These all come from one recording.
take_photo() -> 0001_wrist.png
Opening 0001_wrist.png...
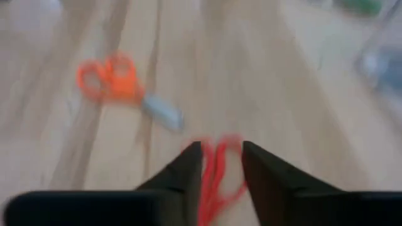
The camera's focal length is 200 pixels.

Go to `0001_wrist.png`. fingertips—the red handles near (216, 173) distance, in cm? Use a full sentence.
The red handles near (216, 173) lies roughly 6.8 centimeters from the fingertips.

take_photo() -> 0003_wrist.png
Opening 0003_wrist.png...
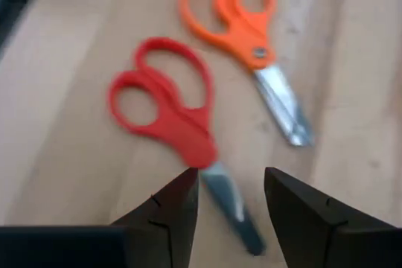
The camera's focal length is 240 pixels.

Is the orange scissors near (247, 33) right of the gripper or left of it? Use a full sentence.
Compared with the jaws, the orange scissors near (247, 33) is off to the right.

